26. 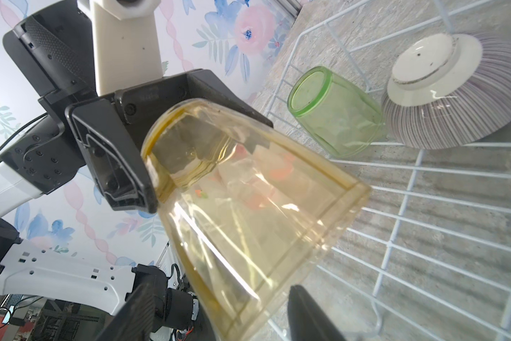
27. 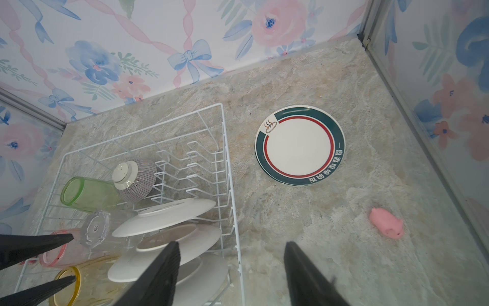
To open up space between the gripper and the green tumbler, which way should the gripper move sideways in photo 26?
left
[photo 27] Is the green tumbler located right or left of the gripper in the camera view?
left
